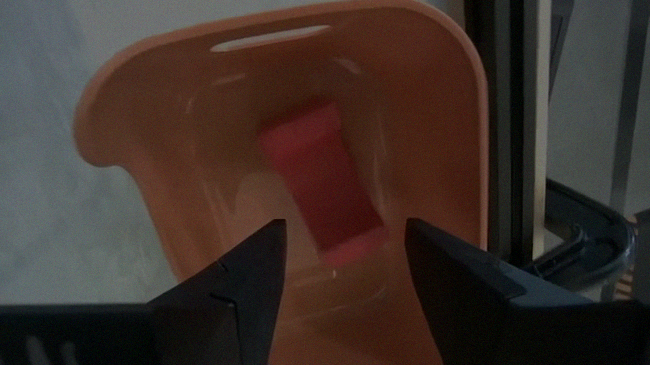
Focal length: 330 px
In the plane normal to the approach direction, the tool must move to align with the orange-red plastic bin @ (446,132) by 3 cm right and 3 cm up.
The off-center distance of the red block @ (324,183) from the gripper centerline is 1 cm left.
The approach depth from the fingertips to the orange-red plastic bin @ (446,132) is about 2 cm.
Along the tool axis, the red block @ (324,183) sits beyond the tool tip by 4 cm.
